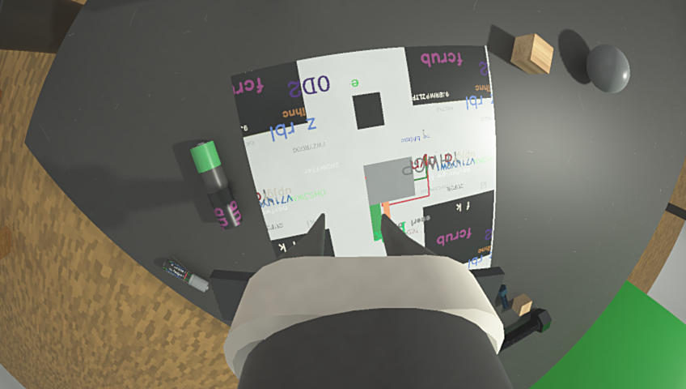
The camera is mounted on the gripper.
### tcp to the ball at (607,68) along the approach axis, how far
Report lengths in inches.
2.7 in.

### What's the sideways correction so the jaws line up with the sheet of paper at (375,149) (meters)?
Right 0.021 m.

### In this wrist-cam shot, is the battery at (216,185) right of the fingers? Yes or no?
No.

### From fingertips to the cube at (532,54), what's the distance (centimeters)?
20.4 cm.

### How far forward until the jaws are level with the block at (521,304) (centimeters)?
7.0 cm.

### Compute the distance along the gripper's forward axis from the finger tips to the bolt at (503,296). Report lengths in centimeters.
7.3 cm.

